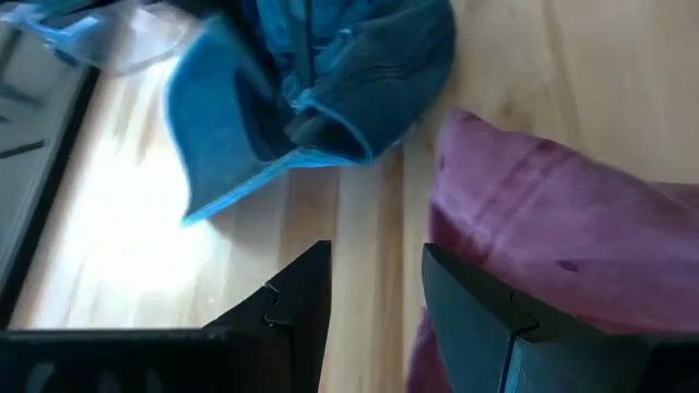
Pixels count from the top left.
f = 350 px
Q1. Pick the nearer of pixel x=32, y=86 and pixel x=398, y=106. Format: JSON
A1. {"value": "pixel x=398, y=106"}

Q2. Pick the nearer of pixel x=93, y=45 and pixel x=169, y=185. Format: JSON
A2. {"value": "pixel x=169, y=185"}

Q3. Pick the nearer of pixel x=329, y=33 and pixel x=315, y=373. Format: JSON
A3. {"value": "pixel x=315, y=373"}

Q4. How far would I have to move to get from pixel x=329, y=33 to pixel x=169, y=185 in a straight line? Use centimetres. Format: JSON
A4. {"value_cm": 21.0}

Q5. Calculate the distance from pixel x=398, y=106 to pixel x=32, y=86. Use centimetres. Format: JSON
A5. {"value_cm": 363.2}

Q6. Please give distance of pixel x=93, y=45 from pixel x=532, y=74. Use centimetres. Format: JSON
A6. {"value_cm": 44.8}

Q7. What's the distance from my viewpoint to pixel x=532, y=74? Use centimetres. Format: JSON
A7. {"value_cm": 21.1}

